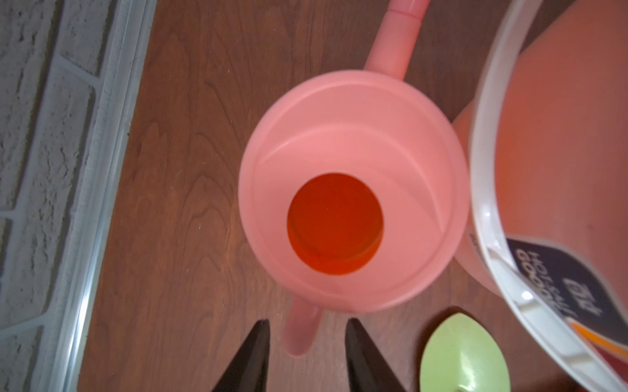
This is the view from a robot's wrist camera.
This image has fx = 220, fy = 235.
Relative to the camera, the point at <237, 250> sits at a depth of 21.3 cm.
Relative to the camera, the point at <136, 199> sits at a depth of 22.7 cm.
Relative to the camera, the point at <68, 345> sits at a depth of 25.0 cm.
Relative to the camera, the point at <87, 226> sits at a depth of 25.6 cm.
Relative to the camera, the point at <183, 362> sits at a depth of 21.1 cm.
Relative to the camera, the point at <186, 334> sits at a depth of 21.2 cm.
